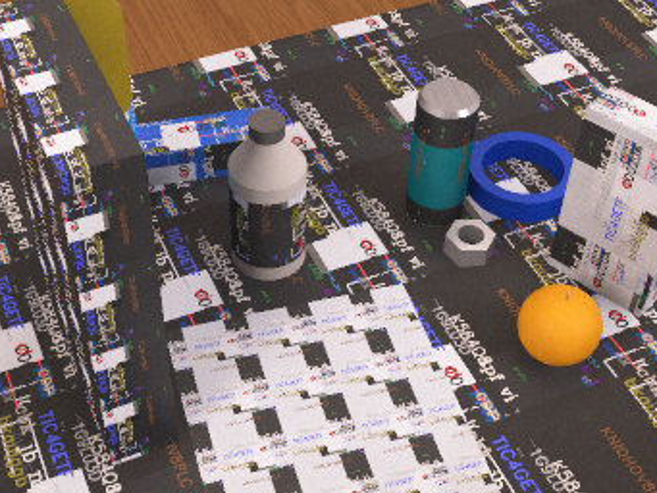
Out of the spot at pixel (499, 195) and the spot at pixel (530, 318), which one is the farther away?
the spot at pixel (499, 195)
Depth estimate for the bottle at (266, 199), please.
35.4 inches
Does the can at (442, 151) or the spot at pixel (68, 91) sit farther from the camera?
the can at (442, 151)
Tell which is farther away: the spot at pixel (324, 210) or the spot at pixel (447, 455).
the spot at pixel (324, 210)
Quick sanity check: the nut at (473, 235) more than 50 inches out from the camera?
no
